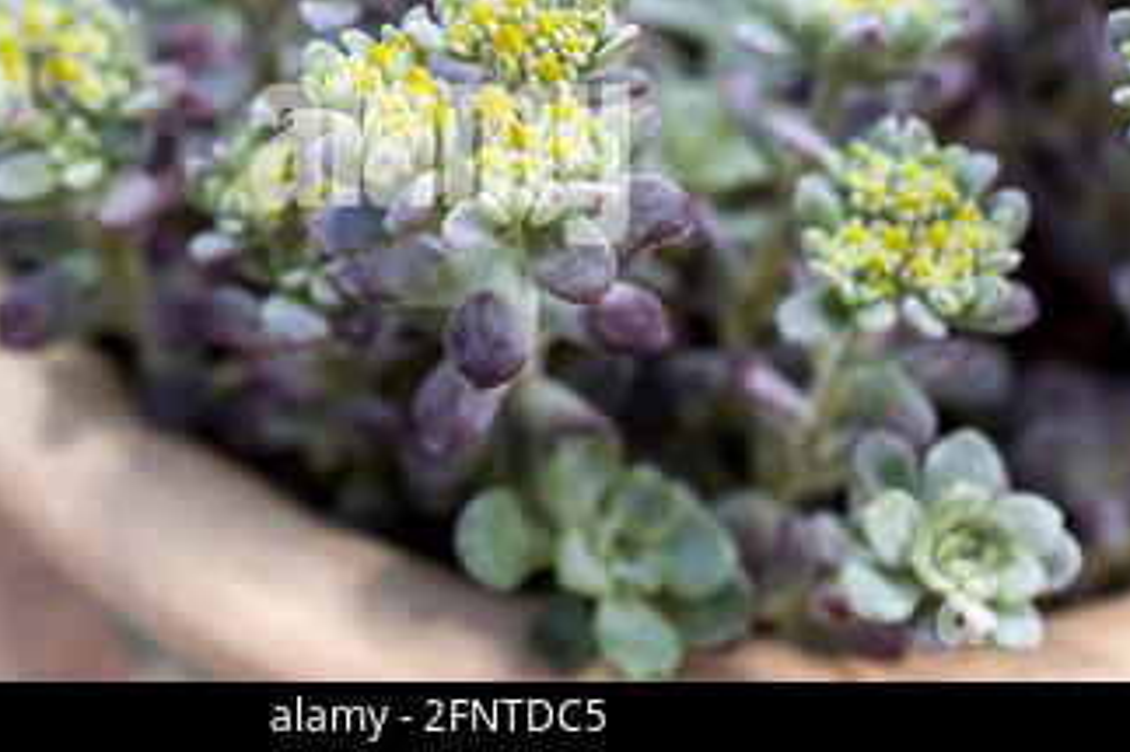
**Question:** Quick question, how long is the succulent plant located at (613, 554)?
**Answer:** 3.4 cm

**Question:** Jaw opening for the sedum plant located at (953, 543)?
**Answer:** 2.4 cm

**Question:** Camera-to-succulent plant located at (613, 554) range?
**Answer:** 37.5 cm

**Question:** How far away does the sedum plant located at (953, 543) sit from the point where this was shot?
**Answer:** 35.6 cm

